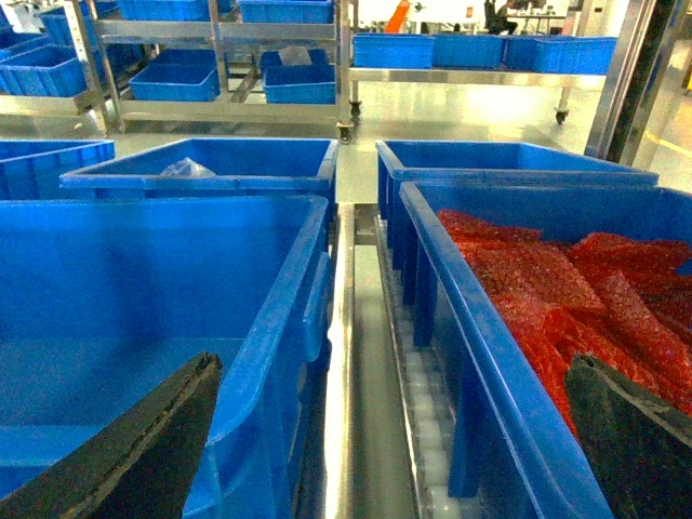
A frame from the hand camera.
What is the depth value of pixel (653, 187) in inches?
22.7 inches from the camera.
Tell me which of pixel (412, 307) and pixel (465, 348) is more distant from the lens.
Looks like pixel (412, 307).
what depth is pixel (669, 315) at
Report lengths in inches.
17.8 inches, roughly.
Farther one, pixel (463, 184) or pixel (435, 368)?
Pixel (463, 184), I'd say.
Checking: how far is pixel (669, 315) from pixel (653, 187) in inches?
About 8.4 inches, straight-line.
distance camera pixel (623, 304)
Report lengths in inches.
It's roughly 16.3 inches from the lens.
